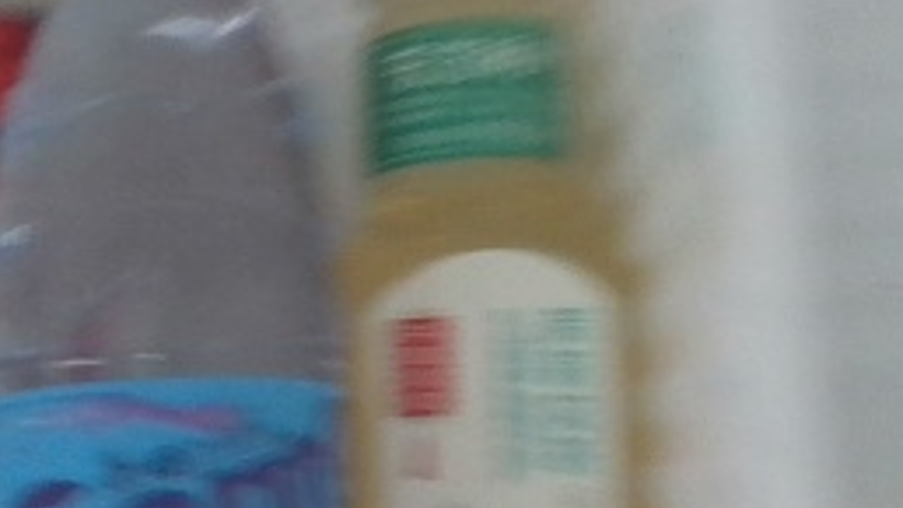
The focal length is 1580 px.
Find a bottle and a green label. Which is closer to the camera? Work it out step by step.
Bottle: at (152, 352), depth ≈ 24.1 cm
Green label: at (463, 75), depth ≈ 28.1 cm
Comparison: 24.1 < 28.1
Answer: bottle
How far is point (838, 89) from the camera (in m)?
0.35
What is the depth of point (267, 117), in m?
0.26
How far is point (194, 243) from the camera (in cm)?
24.9
